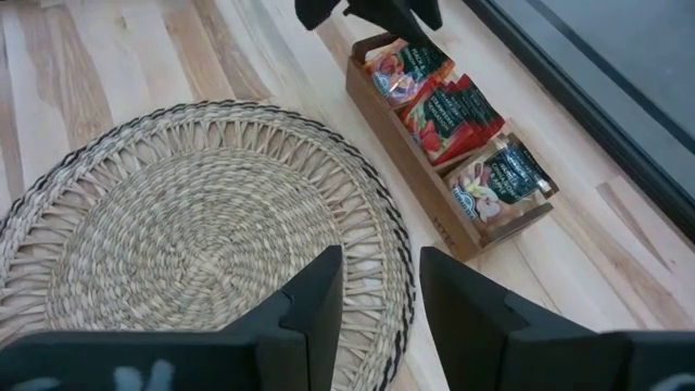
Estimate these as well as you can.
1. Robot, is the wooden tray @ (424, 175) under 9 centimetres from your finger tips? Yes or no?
No.
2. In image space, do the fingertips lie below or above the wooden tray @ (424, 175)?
Below.
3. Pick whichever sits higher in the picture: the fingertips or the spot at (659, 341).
The fingertips.
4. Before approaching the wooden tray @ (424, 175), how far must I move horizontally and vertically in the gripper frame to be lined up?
Right by 5.8 centimetres, then down by 4.0 centimetres.
